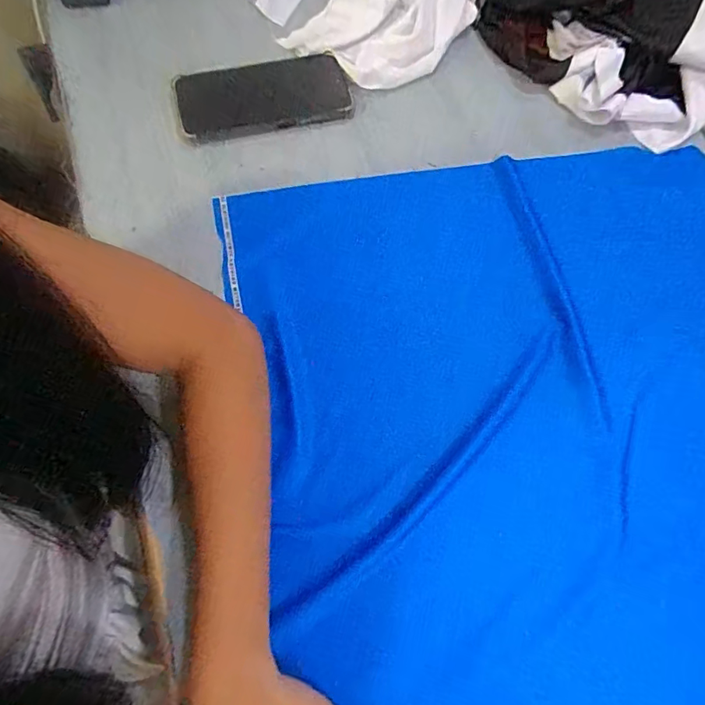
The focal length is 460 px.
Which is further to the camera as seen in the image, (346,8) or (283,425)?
(346,8)

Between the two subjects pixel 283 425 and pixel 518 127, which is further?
pixel 518 127

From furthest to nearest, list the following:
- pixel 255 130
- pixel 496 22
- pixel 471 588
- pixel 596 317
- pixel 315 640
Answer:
pixel 496 22
pixel 255 130
pixel 596 317
pixel 471 588
pixel 315 640

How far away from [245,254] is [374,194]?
5.35 inches

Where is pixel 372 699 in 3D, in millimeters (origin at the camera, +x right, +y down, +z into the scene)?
(13, 231, 308)

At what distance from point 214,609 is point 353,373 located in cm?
19.8

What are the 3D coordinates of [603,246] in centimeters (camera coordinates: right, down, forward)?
(23.1, -9.7, 42.6)

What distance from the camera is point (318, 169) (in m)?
0.457

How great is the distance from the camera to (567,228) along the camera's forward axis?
42.8cm

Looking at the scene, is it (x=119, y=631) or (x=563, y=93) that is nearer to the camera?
(x=119, y=631)

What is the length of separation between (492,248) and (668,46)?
0.303m

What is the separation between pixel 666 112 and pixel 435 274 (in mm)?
314

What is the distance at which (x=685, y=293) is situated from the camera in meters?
0.422

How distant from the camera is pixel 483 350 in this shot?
0.407m

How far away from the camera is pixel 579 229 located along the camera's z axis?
42.8 cm

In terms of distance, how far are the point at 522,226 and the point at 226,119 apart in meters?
0.312

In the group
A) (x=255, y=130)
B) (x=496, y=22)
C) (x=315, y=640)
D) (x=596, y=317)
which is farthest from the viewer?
(x=496, y=22)

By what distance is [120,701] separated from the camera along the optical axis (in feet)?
1.087

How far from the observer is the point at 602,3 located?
47.9 centimetres

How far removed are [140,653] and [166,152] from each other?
45.0 centimetres

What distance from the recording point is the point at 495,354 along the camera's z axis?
0.406 meters

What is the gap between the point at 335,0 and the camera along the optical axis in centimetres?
51.2

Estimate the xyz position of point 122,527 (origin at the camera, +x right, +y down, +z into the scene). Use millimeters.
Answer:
(-214, 162, 430)
